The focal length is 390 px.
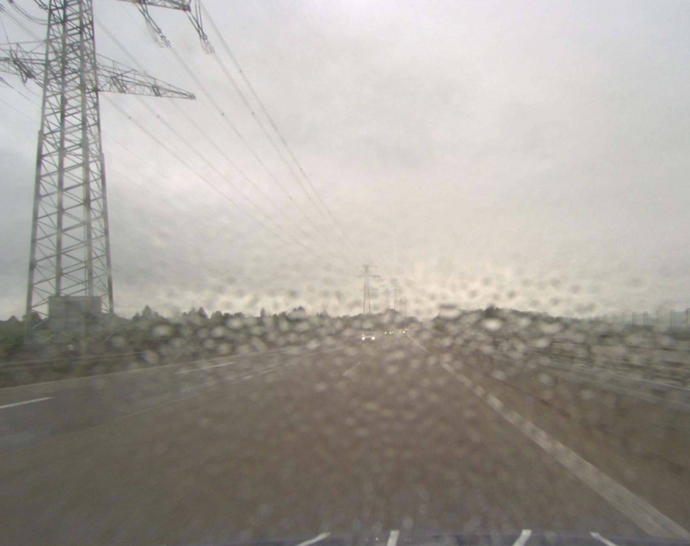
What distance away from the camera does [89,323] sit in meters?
20.5

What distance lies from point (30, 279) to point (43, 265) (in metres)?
1.96

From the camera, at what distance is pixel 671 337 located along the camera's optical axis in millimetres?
32057

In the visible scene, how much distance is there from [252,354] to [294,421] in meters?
25.6

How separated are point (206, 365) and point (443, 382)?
15174 millimetres

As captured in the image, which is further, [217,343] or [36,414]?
[217,343]

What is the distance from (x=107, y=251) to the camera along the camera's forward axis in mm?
56910

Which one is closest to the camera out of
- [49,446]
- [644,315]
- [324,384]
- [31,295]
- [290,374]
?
[49,446]

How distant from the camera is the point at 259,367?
1987 cm

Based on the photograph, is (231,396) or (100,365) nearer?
(231,396)

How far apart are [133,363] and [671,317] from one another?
43.0 m

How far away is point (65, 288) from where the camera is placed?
5570 centimetres

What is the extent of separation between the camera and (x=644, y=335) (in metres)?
36.0

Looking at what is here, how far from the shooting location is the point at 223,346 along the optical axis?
32.4 metres

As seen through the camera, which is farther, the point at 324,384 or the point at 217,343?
the point at 217,343

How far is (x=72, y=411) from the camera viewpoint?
9.68m

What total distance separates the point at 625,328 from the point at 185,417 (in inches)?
1860

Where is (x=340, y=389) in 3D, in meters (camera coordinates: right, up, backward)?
(-0.08, -3.40, -11.13)

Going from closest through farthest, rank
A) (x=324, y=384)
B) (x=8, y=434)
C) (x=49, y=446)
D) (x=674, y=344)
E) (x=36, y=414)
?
(x=49, y=446), (x=8, y=434), (x=36, y=414), (x=324, y=384), (x=674, y=344)

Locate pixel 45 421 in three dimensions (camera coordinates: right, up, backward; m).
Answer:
(-6.26, -3.20, -8.80)

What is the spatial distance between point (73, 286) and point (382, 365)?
5235 centimetres

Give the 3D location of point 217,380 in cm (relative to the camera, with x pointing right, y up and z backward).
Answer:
(-460, -403, -1478)

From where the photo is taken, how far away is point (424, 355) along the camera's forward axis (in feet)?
75.8
